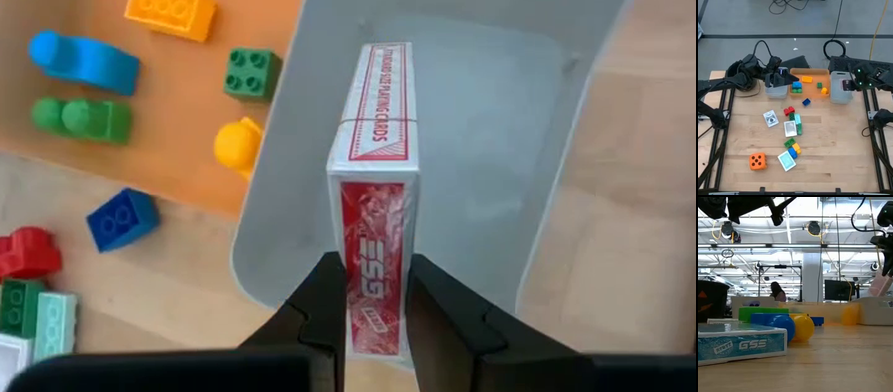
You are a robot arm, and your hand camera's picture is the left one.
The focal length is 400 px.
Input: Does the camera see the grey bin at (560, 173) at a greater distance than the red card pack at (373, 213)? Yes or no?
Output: Yes.
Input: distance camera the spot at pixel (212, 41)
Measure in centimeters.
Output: Estimated at 30.7 centimeters.
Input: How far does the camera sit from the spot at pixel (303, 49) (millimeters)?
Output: Somewhere near 207 millimeters.
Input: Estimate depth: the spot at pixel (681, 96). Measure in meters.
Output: Roughly 0.216 meters from the viewpoint.
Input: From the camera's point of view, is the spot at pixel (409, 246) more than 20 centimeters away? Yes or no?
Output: No.
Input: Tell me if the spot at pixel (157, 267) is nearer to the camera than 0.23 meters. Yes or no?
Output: No.
